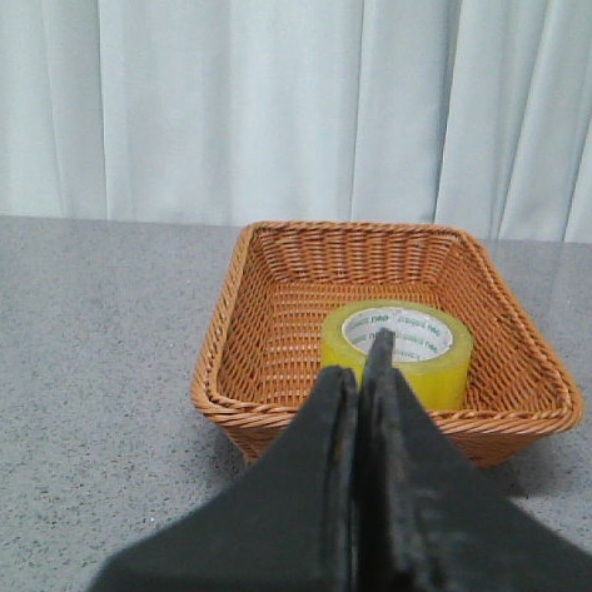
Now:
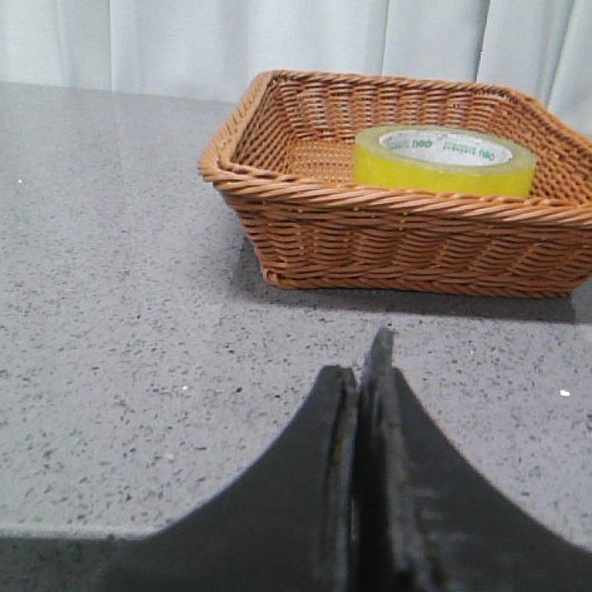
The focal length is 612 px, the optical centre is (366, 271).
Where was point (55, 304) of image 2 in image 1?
[76, 513]
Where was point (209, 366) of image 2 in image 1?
hidden
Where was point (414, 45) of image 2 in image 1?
[380, 173]
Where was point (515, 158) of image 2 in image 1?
[454, 345]
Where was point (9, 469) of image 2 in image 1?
out of view
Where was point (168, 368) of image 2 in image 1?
hidden
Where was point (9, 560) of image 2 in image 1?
out of view
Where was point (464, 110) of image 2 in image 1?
[423, 249]
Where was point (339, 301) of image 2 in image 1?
hidden
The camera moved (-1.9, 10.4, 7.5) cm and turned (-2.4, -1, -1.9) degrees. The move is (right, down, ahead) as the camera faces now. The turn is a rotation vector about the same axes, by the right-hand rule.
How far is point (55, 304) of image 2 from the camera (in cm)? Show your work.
Match in image 1: (76, 513)
Lens distortion: small
With the camera's turn undone = (76, 513) rotated by (2.4, 1, 1.9) degrees = (86, 473)
Shift in y = 473 - 304 = 169 px
Pixels from centre = 473 - 271 = 202 px
Depth = (focal length * move down - pixels from centre * move ahead) / shift = (612 * 10.4 - 202 * 7.5) / 169 = (6364.8 - 1515) / 169 = 4849.8 / 169 = 28.7 cm
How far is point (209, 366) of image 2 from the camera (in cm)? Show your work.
Match in image 1: hidden, so can't triangulate
Depth: about 26.1 cm
